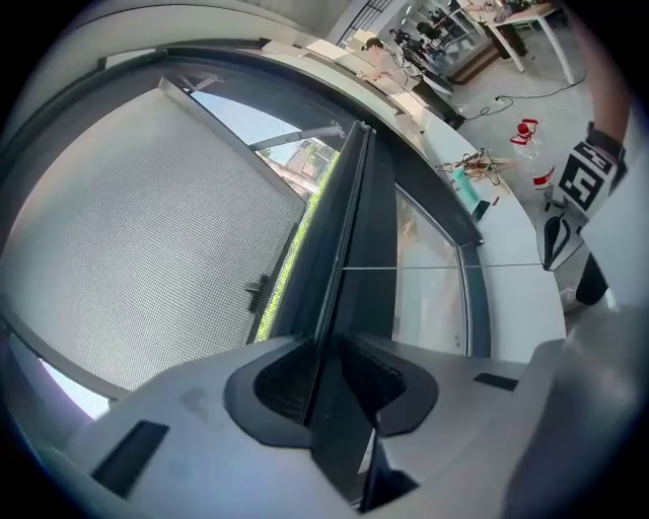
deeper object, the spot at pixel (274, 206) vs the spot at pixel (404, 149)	the spot at pixel (274, 206)
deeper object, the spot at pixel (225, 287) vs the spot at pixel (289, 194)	the spot at pixel (289, 194)
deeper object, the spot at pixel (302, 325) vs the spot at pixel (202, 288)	the spot at pixel (202, 288)
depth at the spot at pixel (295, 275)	0.115m
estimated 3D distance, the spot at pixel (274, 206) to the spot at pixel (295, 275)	0.480m
